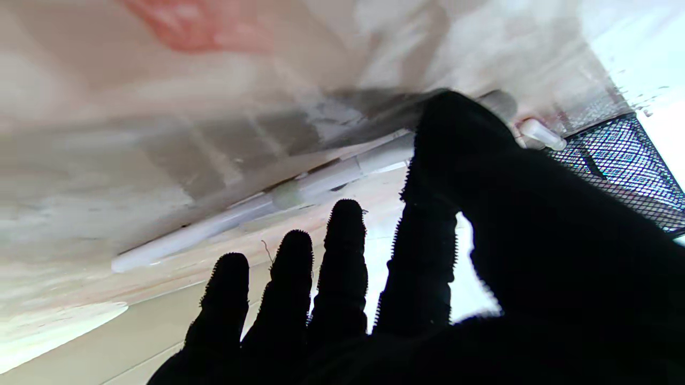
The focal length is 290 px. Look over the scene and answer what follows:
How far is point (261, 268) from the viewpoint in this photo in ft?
1.46

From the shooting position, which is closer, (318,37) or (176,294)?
(318,37)

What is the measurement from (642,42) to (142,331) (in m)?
0.49

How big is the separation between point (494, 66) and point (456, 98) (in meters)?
0.01

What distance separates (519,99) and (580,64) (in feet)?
0.07

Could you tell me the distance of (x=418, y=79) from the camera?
75mm

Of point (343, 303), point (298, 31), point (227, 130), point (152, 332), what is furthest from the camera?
point (152, 332)

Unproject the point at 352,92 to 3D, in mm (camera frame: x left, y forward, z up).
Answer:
(-5, 70, 24)

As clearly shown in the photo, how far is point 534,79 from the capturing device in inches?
4.03

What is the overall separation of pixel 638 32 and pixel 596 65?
0.02m

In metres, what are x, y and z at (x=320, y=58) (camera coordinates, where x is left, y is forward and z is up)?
(0.002, 0.055, 0.025)

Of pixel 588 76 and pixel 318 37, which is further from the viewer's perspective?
pixel 588 76

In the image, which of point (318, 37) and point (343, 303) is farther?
point (343, 303)

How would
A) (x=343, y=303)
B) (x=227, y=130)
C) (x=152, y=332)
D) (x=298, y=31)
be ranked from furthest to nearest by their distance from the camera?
(x=152, y=332), (x=343, y=303), (x=227, y=130), (x=298, y=31)

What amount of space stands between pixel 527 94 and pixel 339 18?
101 millimetres

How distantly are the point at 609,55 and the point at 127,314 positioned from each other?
48.8 cm

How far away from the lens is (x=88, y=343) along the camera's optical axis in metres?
0.34

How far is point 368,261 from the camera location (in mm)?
518

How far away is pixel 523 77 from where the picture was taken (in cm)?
9.8

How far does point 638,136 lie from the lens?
0.792 ft

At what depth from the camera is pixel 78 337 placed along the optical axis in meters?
0.34

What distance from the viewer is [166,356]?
13.90 inches

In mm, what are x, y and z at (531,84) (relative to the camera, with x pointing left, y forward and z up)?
(-72, 106, 39)
